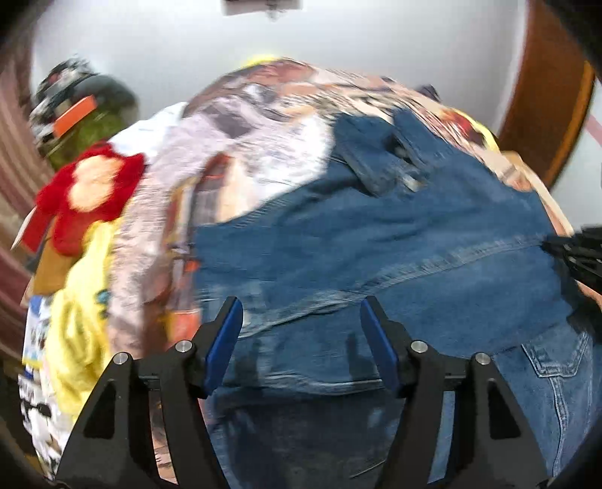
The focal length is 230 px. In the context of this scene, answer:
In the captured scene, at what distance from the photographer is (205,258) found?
9.62 inches

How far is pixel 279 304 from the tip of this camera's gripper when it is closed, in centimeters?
8.0

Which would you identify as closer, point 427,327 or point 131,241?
point 427,327

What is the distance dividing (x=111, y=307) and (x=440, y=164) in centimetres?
42.5

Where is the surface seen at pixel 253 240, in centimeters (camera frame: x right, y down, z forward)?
(-5.6, -0.2, 25.8)

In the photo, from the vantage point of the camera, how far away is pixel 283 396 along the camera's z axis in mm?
158

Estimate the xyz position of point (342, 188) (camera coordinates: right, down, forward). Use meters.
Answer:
(0.047, -0.063, 0.262)

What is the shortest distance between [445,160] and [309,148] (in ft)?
0.629

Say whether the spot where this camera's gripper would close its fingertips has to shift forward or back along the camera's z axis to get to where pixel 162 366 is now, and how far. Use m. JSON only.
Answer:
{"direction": "back", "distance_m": 0.071}

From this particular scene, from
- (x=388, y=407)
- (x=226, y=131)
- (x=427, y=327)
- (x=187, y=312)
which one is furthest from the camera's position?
(x=226, y=131)

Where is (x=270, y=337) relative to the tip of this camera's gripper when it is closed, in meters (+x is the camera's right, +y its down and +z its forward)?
(-0.027, 0.047, 0.055)

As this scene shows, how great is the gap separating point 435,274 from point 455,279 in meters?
0.022

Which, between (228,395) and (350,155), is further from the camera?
(350,155)

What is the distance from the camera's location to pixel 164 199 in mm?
288

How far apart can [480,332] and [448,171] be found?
0.190 metres

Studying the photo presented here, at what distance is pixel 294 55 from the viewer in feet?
3.515

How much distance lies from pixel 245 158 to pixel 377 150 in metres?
0.203

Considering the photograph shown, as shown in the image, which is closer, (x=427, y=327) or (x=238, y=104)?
(x=427, y=327)

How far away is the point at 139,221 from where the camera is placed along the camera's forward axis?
275 millimetres

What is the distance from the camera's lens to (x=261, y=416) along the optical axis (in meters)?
0.152

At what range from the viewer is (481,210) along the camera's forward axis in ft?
0.743

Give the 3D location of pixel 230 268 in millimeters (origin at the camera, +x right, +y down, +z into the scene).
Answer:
(-76, 27, 234)

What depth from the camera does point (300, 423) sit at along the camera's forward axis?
143 millimetres

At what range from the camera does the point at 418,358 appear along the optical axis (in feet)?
0.211

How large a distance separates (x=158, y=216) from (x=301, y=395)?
28.5 centimetres

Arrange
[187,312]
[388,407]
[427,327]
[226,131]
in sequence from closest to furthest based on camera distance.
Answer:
[388,407] < [427,327] < [187,312] < [226,131]

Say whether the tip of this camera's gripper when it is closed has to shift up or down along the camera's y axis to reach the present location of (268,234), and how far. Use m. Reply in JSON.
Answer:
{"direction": "up", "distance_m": 0.044}
